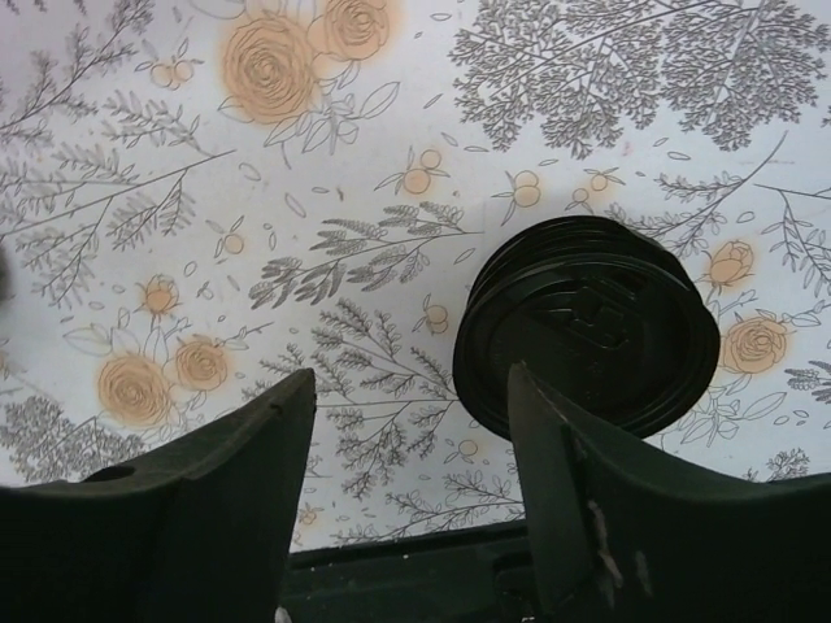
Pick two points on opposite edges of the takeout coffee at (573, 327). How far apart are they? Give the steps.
True size ≈ 8.5 cm
Edge pixels: (458, 328), (716, 326)
Apparent size = √((716 - 458)² + (328 - 326)²) = 258 px
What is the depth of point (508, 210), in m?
0.220
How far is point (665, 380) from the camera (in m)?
0.194
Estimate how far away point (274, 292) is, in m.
0.240
